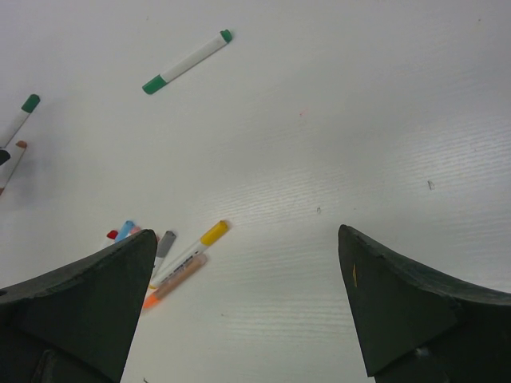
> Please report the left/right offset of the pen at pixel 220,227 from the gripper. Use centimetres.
3 centimetres left
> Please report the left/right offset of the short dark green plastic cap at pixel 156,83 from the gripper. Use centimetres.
11 centimetres left
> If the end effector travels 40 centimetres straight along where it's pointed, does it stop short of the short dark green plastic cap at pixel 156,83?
no
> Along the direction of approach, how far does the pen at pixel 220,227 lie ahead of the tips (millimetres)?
roughly 97 millimetres
